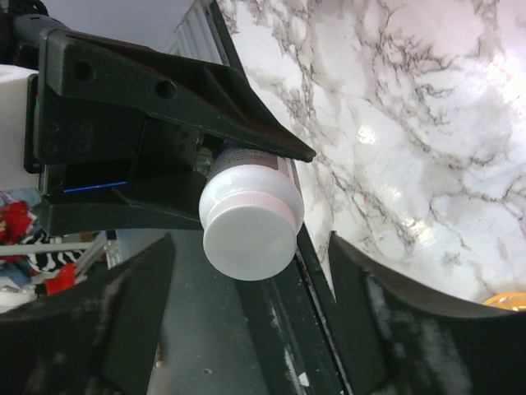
fingertip distance (the white cap at [249, 240]):
1.6 cm.
fingertip-to-white pill bottle at [251, 203] distance:
2.8 cm.
